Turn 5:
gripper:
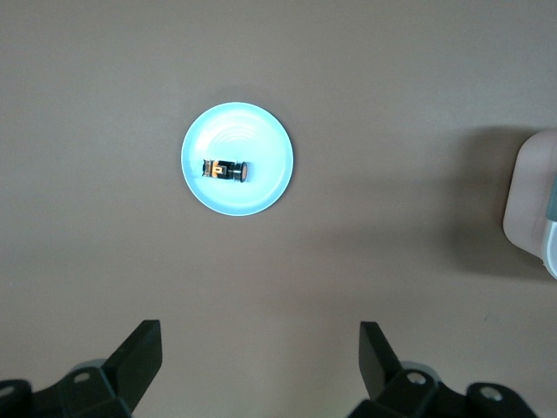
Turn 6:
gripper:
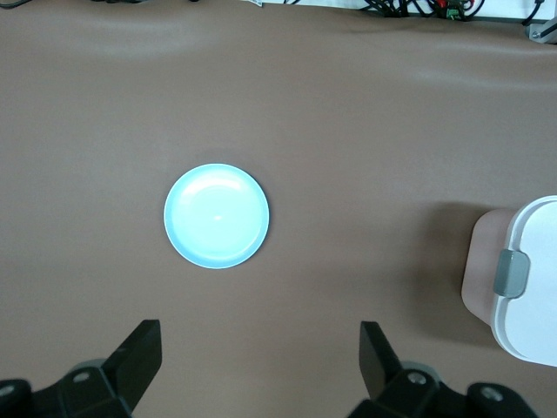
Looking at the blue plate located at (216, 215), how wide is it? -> Around 0.187 m across.
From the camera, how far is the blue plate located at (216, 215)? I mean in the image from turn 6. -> It's roughly 0.609 m from the lens.
